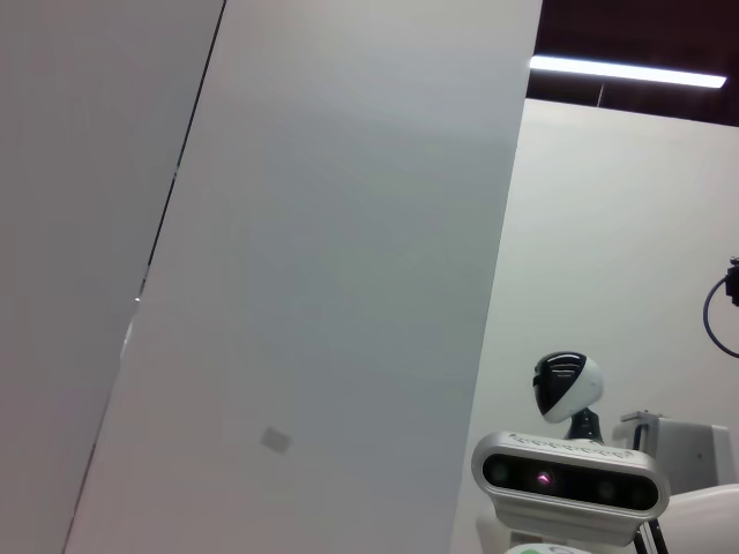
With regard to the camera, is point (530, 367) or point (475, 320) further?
point (530, 367)

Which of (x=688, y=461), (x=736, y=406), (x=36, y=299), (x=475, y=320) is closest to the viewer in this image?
(x=36, y=299)

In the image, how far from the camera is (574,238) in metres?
2.863

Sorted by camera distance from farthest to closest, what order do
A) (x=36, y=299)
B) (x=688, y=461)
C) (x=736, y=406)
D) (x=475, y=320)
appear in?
1. (x=736, y=406)
2. (x=688, y=461)
3. (x=475, y=320)
4. (x=36, y=299)

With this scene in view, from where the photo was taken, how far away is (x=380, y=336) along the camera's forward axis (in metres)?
0.796

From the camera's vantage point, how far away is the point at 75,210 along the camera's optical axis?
27.20 inches

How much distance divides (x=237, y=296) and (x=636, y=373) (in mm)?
2240

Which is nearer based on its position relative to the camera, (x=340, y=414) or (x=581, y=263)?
(x=340, y=414)

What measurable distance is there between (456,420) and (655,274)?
2285 millimetres

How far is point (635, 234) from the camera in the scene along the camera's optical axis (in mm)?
2843

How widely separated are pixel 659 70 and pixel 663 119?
924 millimetres

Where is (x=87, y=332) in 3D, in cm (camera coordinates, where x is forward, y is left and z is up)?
(74.8, 28.9, -5.6)

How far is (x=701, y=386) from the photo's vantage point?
2.637m

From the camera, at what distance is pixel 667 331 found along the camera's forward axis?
107.14 inches

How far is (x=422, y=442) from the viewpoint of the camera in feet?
2.502

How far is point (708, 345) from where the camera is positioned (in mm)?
2680

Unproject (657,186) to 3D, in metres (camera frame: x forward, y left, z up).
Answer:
(2.903, -1.210, 0.386)

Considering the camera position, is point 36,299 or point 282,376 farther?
point 282,376

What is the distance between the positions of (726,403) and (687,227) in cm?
70.0

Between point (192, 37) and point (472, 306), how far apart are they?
46.9 cm

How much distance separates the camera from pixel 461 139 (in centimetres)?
84.8

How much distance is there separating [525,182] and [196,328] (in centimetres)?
235.4

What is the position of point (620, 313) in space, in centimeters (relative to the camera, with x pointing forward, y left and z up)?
(276.3, -101.0, -12.9)
